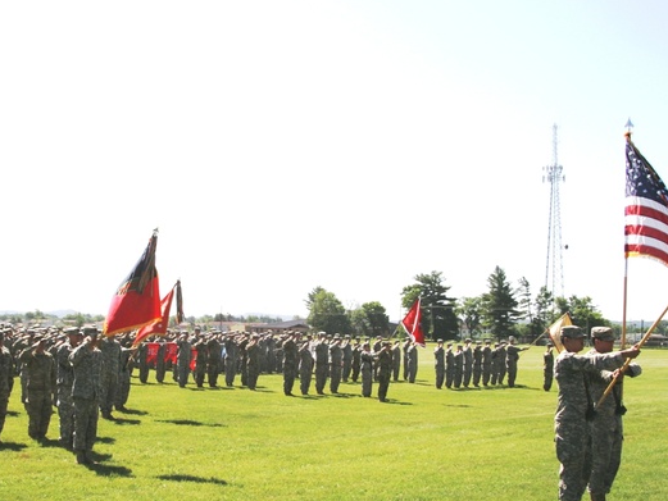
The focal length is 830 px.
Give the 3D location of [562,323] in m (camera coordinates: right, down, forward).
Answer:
(2.86, 0.95, 10.82)

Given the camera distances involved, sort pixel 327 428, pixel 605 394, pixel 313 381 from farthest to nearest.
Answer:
pixel 313 381 > pixel 327 428 > pixel 605 394

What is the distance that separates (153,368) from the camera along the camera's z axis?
36517mm

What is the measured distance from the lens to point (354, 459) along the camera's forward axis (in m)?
13.2

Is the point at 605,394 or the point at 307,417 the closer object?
the point at 605,394

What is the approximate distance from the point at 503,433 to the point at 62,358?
892 cm

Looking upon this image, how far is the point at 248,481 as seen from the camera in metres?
10.9

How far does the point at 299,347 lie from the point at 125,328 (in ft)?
52.9

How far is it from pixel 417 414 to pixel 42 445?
430 inches

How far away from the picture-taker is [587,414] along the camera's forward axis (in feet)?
31.2

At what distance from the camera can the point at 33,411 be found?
1493 centimetres

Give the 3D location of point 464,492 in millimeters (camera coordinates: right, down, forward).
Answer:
(1605, 3017, 10343)

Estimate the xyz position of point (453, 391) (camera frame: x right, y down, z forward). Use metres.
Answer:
(4.56, 5.51, 32.50)

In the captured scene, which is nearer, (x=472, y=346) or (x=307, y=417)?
(x=307, y=417)

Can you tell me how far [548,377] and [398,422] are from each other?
12810 millimetres

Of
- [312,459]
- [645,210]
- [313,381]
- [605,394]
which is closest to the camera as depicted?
[605,394]

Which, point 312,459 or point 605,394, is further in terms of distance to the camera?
point 312,459

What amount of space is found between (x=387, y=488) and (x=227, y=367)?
71.6 feet

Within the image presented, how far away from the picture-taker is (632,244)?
11.0 meters

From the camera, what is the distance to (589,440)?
9537 mm

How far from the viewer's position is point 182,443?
14.5m

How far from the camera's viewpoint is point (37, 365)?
15177 mm

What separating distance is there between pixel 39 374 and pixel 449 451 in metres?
7.65
